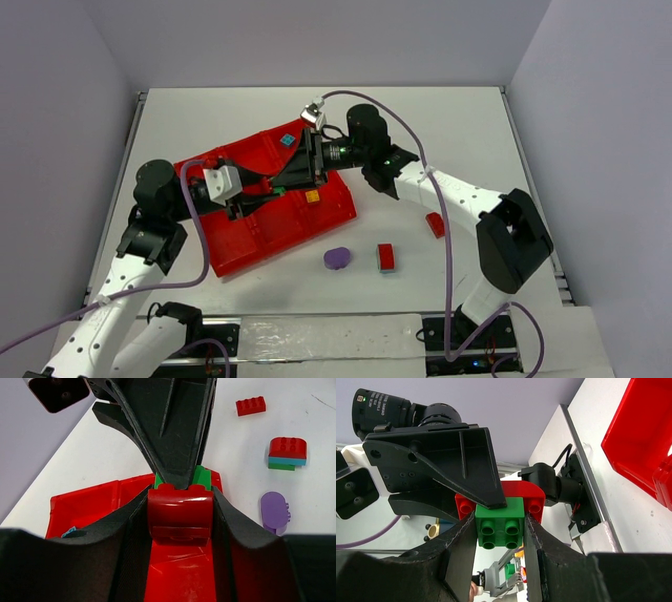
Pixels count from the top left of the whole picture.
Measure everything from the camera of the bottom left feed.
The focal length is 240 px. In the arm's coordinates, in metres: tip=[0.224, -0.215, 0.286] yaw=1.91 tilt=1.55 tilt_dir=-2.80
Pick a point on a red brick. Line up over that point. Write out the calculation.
Red brick: pixel (181, 515)
Where the gripper would land: (182, 490)
Gap right in the image ≈ 0.006 m
Gap up in the image ≈ -0.027 m
Image right, in the arm's axes = (cos(yaw), sin(yaw)) = (cos(1.91), sin(1.91)) = (-0.333, 0.943)
Image up, in the arm's axes = (-sin(yaw), cos(yaw)) = (-0.943, -0.333)
Move = gap right × image right + gap up × image up = 0.006 × (-0.333, 0.943) + (-0.027) × (-0.943, -0.333) = (0.023, 0.015) m
New position = tip + move = (0.224, -0.215) + (0.023, 0.015) = (0.247, -0.200) m
Distance to move = √(0.023² + 0.015²) = 0.027 m
Lined up before moving (within 0.02 m)? 0.027 ≥ 0.02, so no
